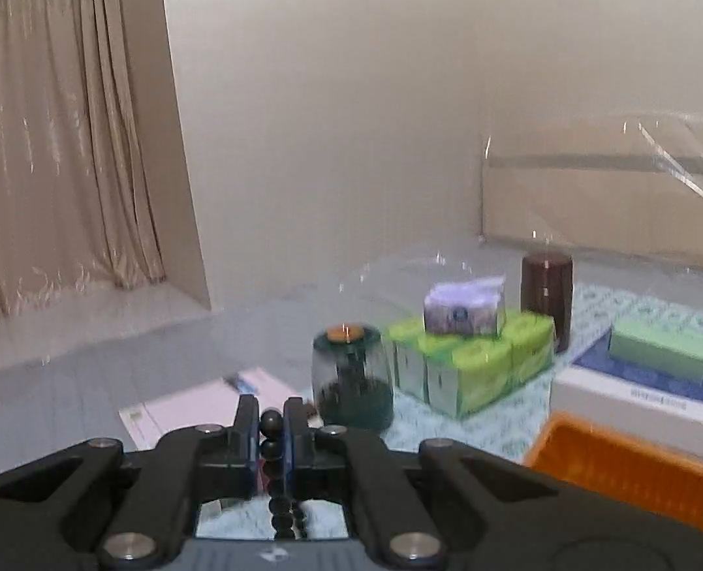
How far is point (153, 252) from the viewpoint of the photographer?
6.315 feet

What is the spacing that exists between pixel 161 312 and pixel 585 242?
59.48 inches

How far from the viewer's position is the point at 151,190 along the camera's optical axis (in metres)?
1.803

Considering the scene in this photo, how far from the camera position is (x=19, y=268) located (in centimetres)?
167.1

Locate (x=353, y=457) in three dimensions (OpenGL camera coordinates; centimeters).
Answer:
(0.1, -3.3, -9.1)

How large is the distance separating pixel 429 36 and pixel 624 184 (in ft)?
3.032

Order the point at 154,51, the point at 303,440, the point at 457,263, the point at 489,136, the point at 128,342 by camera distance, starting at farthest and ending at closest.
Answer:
1. the point at 489,136
2. the point at 457,263
3. the point at 154,51
4. the point at 128,342
5. the point at 303,440

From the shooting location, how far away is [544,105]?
169.7 cm

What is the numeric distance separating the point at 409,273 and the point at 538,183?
0.667 metres

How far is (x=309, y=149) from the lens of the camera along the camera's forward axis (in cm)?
153.6

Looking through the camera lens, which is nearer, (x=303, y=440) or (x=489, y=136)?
(x=303, y=440)

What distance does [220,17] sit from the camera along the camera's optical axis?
129.8cm

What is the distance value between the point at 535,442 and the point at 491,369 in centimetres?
28.9

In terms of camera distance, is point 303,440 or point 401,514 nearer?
point 401,514

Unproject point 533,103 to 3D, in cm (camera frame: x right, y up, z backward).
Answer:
(73.6, 70.3, -173.2)

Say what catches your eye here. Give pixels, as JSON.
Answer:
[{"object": "dark bead necklace", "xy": [282, 503]}]

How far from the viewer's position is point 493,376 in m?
0.748

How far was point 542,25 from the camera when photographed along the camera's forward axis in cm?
158.4
